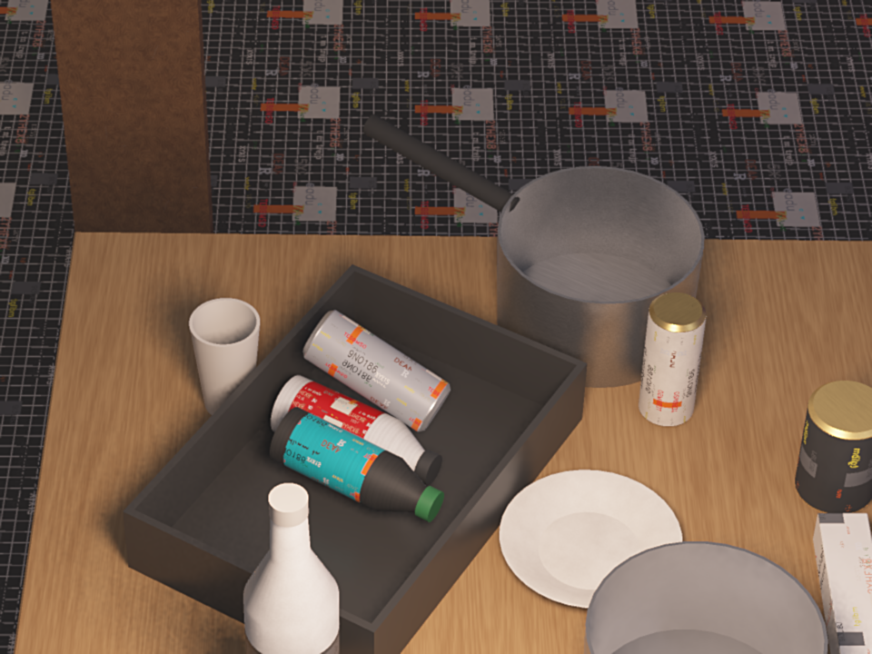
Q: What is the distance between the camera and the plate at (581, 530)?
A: About 2.30 m.
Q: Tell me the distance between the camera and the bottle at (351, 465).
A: About 2.26 m.
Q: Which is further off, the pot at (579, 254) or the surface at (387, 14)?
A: The surface at (387, 14).
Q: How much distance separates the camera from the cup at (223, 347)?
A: About 2.32 m.
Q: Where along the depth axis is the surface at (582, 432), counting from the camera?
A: About 2.40 m.
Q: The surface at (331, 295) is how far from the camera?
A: About 2.42 m.
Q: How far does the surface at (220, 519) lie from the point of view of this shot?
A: About 2.30 m.
